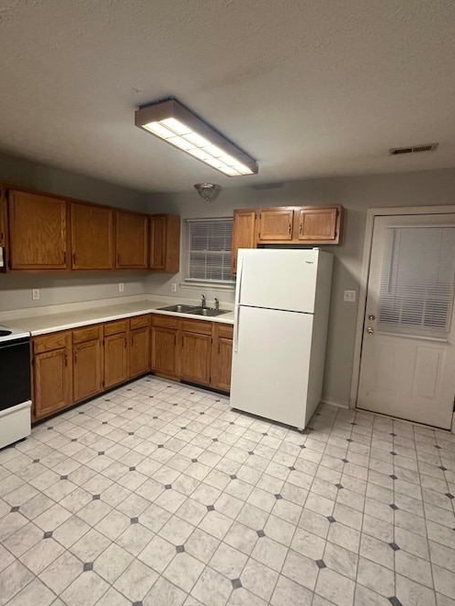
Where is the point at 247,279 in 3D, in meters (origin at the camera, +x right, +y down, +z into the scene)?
(0.18, -0.24, 3.16)

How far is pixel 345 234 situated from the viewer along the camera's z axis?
3.46 meters

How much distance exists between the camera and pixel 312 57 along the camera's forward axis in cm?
137

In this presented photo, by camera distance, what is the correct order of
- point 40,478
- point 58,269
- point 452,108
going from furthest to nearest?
point 58,269 > point 40,478 > point 452,108

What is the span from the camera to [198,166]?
3025mm

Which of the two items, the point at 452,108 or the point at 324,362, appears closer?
the point at 452,108

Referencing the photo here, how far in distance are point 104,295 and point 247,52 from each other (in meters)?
3.40

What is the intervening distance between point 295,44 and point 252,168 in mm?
1532

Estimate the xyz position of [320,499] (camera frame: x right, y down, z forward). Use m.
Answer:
(0.62, 1.34, 2.27)

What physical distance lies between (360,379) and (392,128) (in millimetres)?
2457

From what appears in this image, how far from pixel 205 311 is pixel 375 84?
3.06 metres

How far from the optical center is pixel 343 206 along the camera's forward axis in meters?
3.40

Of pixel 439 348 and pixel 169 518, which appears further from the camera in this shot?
pixel 439 348

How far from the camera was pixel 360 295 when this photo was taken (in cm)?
347

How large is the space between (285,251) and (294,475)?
6.02ft

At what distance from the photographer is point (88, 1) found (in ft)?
3.41

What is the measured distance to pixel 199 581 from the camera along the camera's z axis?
164 centimetres

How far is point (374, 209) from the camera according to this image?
3.30 metres

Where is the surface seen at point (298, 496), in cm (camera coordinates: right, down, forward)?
(48, 133, 229)

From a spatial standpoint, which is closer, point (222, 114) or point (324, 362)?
point (222, 114)

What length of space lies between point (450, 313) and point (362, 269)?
0.85m

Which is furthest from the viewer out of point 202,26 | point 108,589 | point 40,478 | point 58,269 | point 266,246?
point 266,246

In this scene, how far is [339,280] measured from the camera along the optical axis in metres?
3.53
